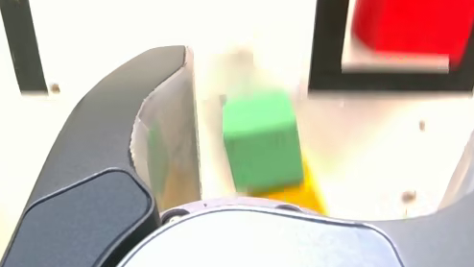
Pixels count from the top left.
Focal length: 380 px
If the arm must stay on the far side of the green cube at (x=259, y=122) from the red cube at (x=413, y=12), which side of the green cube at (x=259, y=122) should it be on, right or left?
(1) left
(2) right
1
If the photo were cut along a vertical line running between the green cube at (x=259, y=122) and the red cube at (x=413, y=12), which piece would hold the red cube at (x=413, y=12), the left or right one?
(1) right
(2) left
1
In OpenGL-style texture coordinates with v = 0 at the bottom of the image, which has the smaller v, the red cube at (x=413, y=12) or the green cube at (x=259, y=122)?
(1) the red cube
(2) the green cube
2
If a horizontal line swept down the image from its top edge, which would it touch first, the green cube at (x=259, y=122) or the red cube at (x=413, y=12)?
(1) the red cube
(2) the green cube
1
